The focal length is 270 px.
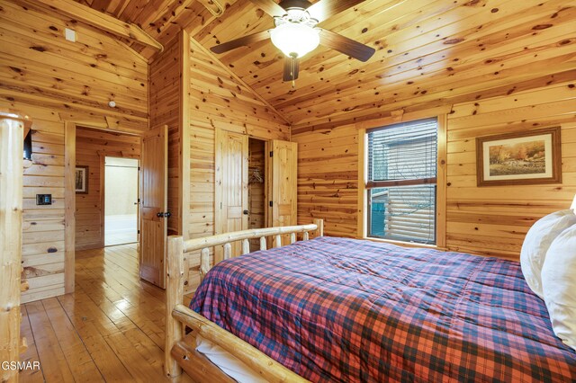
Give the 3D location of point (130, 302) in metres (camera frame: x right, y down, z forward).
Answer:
(-1.74, 1.23, 2.94)

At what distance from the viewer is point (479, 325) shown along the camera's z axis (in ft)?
3.10

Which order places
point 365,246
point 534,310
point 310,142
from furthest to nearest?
point 310,142 > point 365,246 > point 534,310

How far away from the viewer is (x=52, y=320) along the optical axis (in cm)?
253

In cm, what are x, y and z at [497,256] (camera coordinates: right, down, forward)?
(215, 67, 273)

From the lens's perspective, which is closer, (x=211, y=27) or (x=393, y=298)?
(x=393, y=298)

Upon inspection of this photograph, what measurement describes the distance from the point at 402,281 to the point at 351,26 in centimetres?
249

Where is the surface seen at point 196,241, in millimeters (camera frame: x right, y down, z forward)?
(-627, 343, 1823)

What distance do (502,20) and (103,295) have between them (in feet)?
16.0

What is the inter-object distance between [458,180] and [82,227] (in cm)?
684

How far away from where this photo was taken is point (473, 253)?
9.46ft

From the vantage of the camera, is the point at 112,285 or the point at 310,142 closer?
the point at 112,285

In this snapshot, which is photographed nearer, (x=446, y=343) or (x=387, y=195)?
(x=446, y=343)

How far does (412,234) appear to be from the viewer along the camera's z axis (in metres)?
3.44

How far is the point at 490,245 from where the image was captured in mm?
2785

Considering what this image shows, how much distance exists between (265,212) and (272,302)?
3.28m

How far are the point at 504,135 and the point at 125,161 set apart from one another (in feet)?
27.2

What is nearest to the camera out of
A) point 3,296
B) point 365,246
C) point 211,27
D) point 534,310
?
point 3,296

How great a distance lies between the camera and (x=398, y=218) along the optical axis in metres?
3.59

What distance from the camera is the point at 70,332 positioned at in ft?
7.61

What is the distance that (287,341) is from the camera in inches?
47.9

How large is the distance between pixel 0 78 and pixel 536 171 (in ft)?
18.2

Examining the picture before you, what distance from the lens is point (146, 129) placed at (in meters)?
3.91
